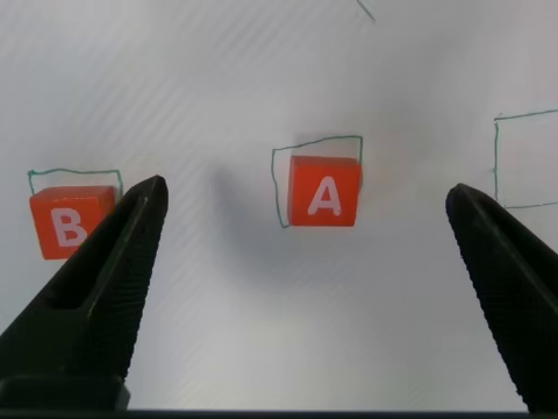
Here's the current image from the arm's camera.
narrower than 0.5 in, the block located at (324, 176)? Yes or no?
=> no
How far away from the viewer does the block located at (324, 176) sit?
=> 16.3 cm
